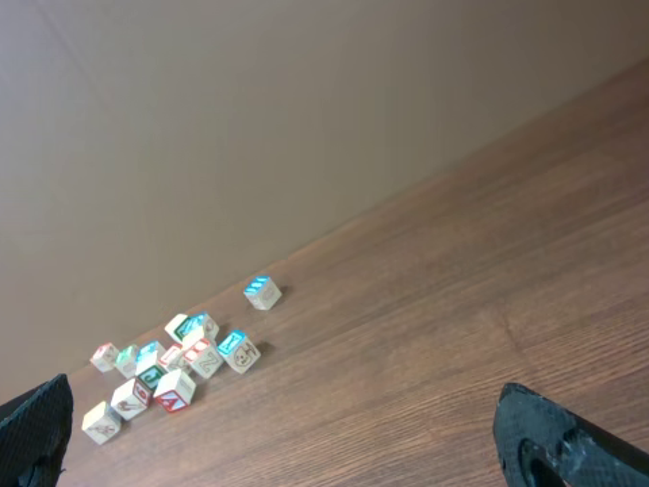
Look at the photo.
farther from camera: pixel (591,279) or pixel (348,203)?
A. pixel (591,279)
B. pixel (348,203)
B
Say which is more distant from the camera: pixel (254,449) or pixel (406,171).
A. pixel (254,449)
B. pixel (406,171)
B
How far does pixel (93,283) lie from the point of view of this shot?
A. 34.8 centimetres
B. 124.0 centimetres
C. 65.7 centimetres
C
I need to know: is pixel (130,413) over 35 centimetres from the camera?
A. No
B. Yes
B
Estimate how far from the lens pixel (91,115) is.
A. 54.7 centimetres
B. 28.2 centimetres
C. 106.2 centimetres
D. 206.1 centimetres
A
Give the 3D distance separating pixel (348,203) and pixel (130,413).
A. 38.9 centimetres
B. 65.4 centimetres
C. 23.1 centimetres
A
